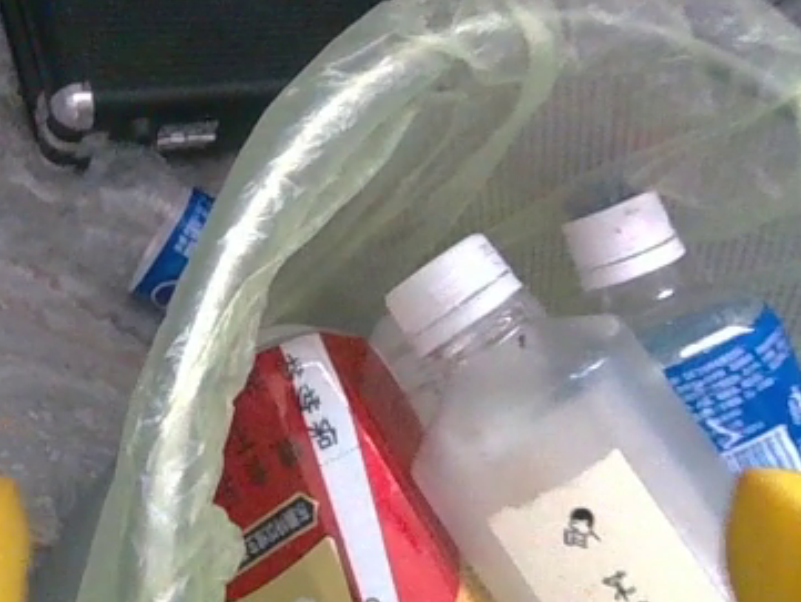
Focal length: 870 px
Input: If I want the fingers aimed exactly at the cream label near (620,583), how do I shift them without going forward?
Options: left by 52 mm, down by 77 mm | right by 52 mm, down by 77 mm | right by 52 mm, up by 77 mm | left by 52 mm, up by 77 mm
Output: right by 52 mm, down by 77 mm
Input: How far apart are the fingertips and the blue-labelled bottle near (748,389)?
Options: 1040 mm | 566 mm | 167 mm | 308 mm
Output: 167 mm
Input: In gripper-forward terms, how far away is the cream label near (620,583) from the tips?
Options: 34 mm | 98 mm | 58 mm | 165 mm
Output: 58 mm
